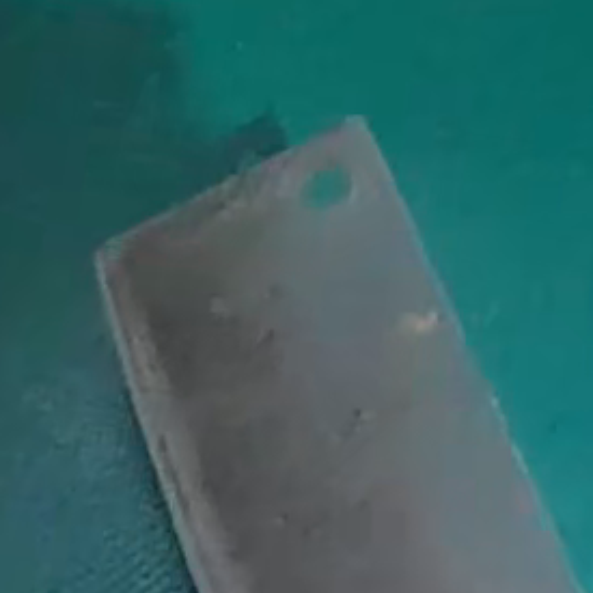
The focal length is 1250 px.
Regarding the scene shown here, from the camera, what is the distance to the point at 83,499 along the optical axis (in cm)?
34.4

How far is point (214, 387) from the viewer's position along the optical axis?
0.990ft

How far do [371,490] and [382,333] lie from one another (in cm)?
3.6

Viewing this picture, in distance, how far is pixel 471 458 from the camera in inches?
11.27

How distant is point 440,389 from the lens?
28.8 centimetres

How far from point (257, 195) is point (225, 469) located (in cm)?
6.6

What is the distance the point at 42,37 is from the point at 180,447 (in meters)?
0.148

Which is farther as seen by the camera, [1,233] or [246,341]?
[1,233]

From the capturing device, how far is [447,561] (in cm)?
28.8

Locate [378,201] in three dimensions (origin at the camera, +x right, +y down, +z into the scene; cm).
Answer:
(1.9, -2.2, 29.3)

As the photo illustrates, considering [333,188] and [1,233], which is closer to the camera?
[333,188]

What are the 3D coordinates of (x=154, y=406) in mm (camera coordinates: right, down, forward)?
(-35, 27, 307)

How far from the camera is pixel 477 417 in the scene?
28.6 cm

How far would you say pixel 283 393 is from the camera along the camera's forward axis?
29.7cm

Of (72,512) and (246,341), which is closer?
(246,341)

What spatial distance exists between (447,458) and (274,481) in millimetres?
40

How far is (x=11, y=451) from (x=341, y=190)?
0.125 metres

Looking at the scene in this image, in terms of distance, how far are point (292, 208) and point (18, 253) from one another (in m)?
0.094

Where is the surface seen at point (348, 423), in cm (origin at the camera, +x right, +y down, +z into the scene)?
(1.2, 2.9, 29.4)

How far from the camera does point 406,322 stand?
290mm

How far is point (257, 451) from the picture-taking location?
0.298 meters
